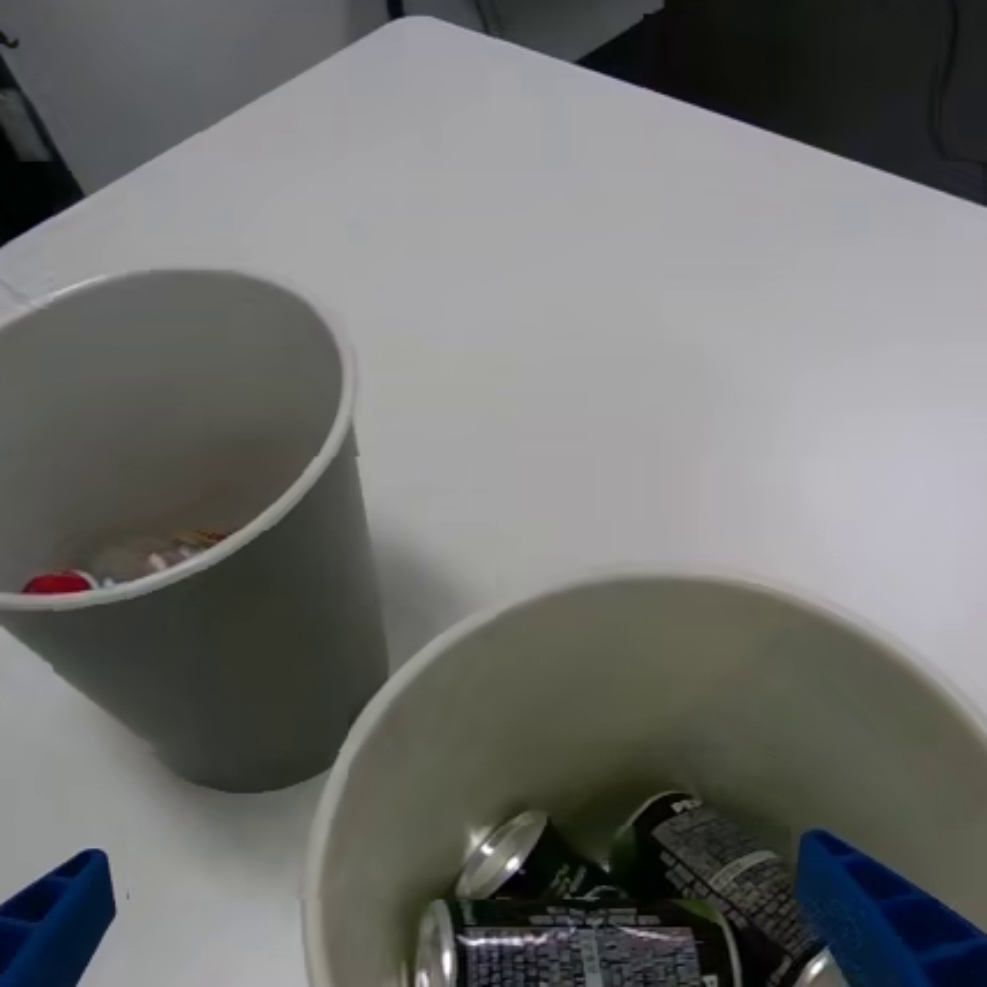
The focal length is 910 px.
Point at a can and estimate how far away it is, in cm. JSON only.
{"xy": [471, 981], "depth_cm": 29.8}
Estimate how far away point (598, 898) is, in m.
0.351
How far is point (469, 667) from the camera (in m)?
0.312
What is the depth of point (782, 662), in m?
0.311
